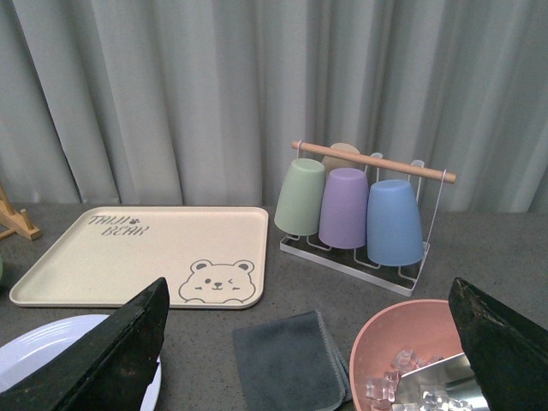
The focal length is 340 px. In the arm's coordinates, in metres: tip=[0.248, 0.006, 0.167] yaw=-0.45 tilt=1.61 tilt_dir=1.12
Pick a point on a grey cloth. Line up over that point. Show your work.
Grey cloth: at (287, 359)
Where the gripper would land: below the image
Offset right in the image ~ -0.001 m
Offset up in the image ~ 0.197 m
Image right, in the arm's axes = (cos(yaw), sin(yaw)) = (cos(-0.45), sin(-0.45)) = (0.900, -0.435)
Image up, in the arm's axes = (-sin(yaw), cos(yaw)) = (0.435, 0.900)
Move = offset right * image right + offset up * image up = -0.001 * (0.900, -0.435) + 0.197 * (0.435, 0.900) = (0.085, 0.178) m
New position = tip + move = (0.248, 0.006) + (0.085, 0.178) = (0.333, 0.184) m
Length of the move = sqrt(0.085**2 + 0.178**2) = 0.197 m
Lined up before the move (within 0.02 m)? 0.197 >= 0.02, so no
